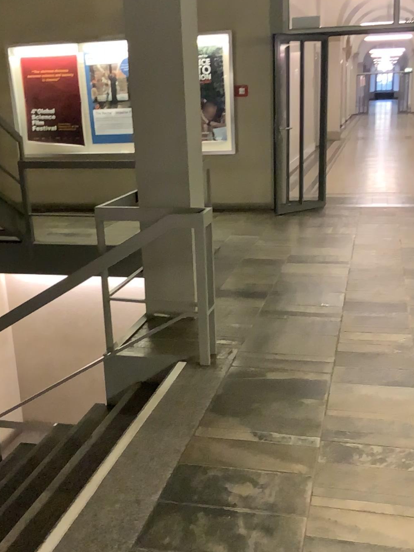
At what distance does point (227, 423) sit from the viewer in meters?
3.18

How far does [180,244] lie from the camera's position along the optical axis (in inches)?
177

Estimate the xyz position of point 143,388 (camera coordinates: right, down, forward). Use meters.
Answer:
(-0.38, 0.67, 3.97)

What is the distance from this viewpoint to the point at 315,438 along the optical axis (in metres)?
2.99

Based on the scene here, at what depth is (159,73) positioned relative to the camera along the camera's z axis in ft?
14.1

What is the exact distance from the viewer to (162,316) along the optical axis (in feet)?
14.4

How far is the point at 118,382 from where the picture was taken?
403cm

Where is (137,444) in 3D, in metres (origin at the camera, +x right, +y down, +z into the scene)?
(-0.32, 0.77, 3.01)

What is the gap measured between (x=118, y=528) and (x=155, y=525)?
0.45 feet

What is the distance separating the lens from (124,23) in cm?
429

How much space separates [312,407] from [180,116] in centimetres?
212

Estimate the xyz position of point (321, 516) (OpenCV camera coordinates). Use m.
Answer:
(0.42, 0.89, 2.43)

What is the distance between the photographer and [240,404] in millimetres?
3365

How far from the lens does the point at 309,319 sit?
4.51 metres
